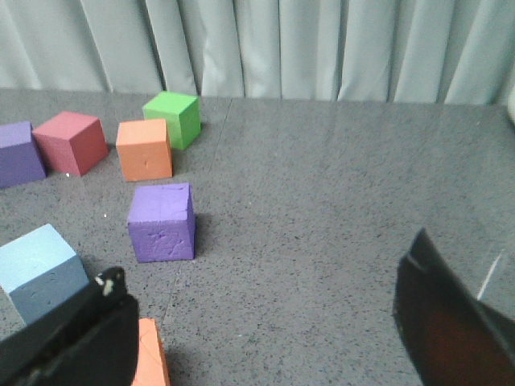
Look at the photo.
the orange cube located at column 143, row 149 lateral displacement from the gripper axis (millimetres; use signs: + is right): -148
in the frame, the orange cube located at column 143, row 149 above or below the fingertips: above
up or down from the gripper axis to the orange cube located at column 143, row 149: down
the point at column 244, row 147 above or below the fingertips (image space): above
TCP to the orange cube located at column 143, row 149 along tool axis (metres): 0.390
